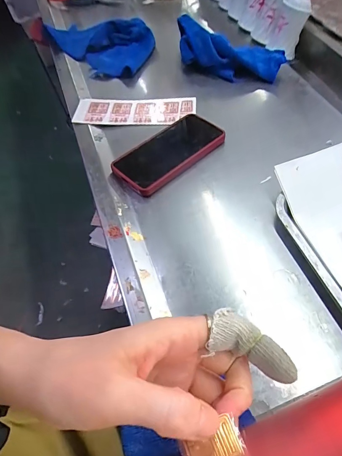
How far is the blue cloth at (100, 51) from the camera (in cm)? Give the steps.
Endpoints: (46, 37), (153, 33)
Real span ~ 21.8 cm
Apparent span = sqrt((153 - 46)**2 + (37 - 33)**2) = 107 px
Focal length ~ 330 px
Depth = focal length * real span / apparent span = 330 * 21.8 / 107 = 67.2 cm
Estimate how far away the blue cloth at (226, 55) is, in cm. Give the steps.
Endpoints: (176, 20), (286, 62)
Real span ~ 21.7 cm
Apparent span = sqrt((286 - 176)**2 + (62 - 20)**2) = 118 px
Depth = focal length * real span / apparent span = 330 * 21.7 / 118 = 60.7 cm
